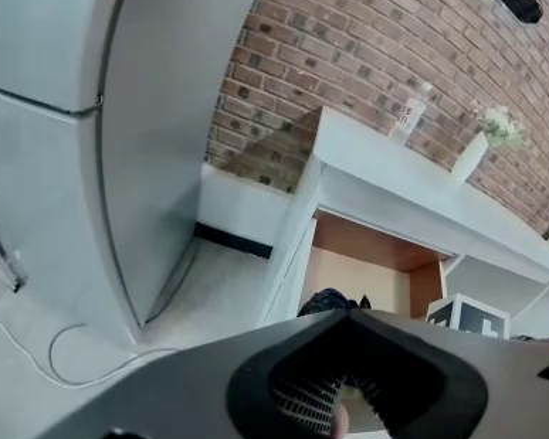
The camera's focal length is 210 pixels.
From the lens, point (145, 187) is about 18.5 in away.
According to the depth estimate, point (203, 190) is 35.5 in from the camera.
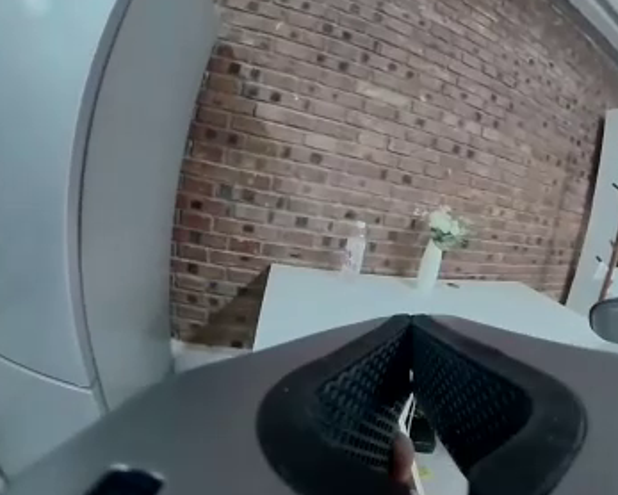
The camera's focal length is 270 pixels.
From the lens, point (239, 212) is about 37.6 in away.
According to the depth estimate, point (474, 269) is 43.9 in from the camera.
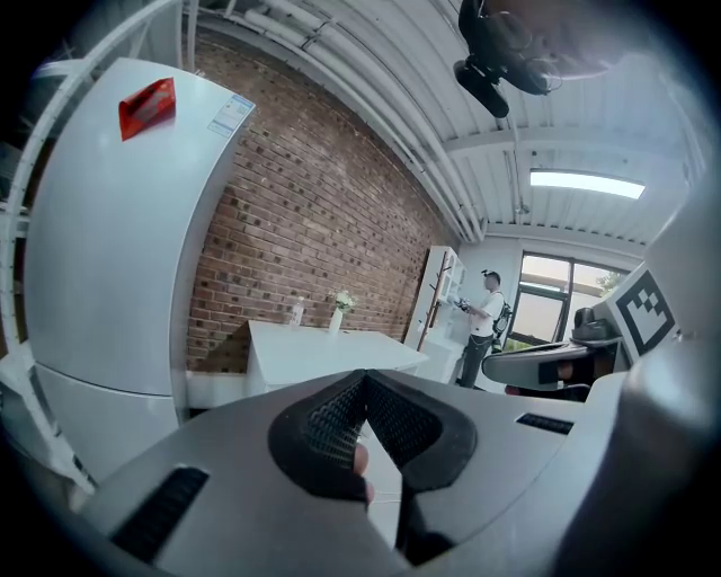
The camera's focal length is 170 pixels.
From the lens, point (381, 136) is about 50.1 in away.
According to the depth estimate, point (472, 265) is 107.9 in from the camera.
